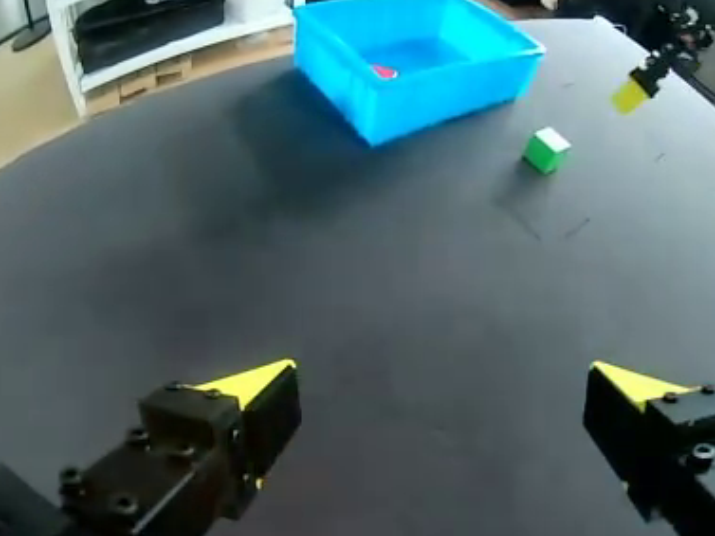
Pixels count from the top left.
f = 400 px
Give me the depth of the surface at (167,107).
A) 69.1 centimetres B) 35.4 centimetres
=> B
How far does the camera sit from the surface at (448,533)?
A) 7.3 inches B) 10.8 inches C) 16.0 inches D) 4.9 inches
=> A
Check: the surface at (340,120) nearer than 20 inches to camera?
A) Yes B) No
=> A
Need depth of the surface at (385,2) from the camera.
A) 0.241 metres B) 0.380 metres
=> B
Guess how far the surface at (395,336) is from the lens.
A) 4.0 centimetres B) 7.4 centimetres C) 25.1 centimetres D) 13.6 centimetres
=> C
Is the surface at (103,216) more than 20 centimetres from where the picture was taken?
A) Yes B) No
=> A
